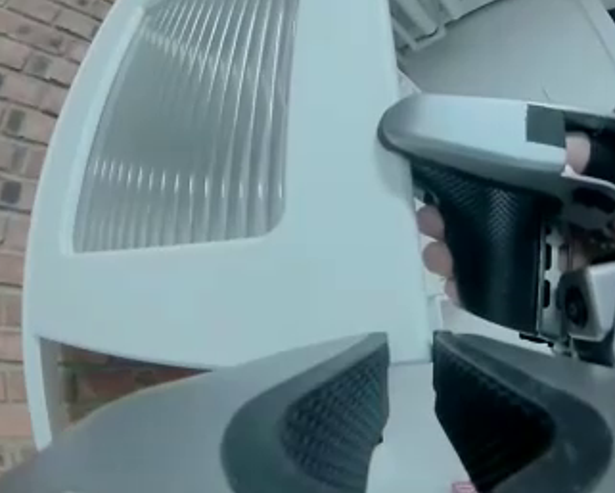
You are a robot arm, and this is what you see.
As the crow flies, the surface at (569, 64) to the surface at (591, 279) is 145 centimeters.
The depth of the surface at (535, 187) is 8 centimeters.
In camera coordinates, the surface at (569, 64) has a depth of 75 centimeters.
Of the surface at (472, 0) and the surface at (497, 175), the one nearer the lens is the surface at (497, 175).
